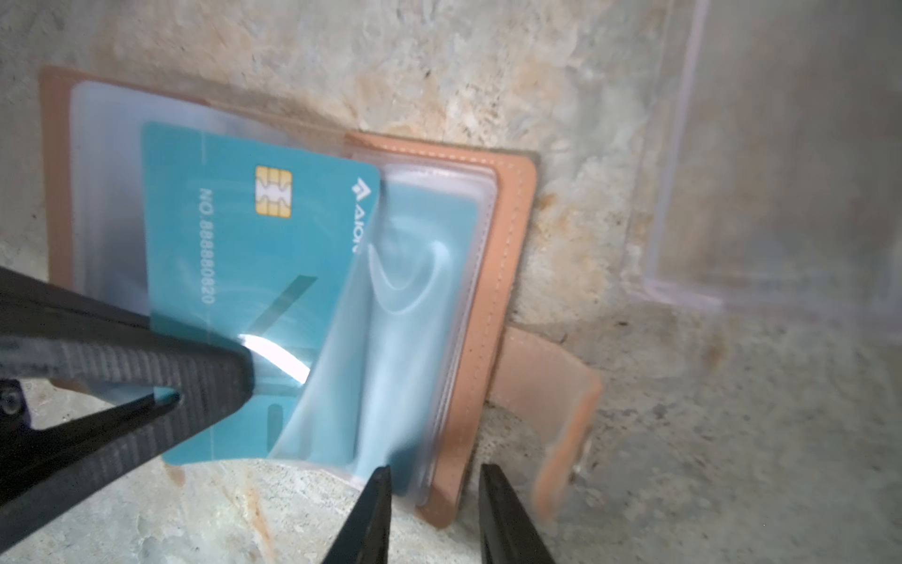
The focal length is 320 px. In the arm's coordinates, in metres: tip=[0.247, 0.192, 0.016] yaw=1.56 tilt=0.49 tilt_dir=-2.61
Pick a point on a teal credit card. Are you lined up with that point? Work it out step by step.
Teal credit card: at (258, 214)
Spot straight below the gripper: (445, 466)
Gap right in the image ≈ -0.044 m
Gap up in the image ≈ 0.072 m
Image right, in the arm's axes = (cos(yaw), sin(yaw)) = (cos(1.56), sin(1.56)) = (0.011, 1.000)
Image up, in the arm's axes = (-sin(yaw), cos(yaw)) = (-1.000, 0.011)
Move = gap right · image right + gap up · image up = -0.044 · (0.011, 1.000) + 0.072 · (-1.000, 0.011) = (-0.072, -0.043) m
New position = tip + move = (0.247, 0.192) + (-0.072, -0.043) = (0.175, 0.149) m
Length of the move = √((-0.072)² + (-0.043)²) = 0.084 m
Lined up (within 0.02 m)? 0.084 ≥ 0.02, so no
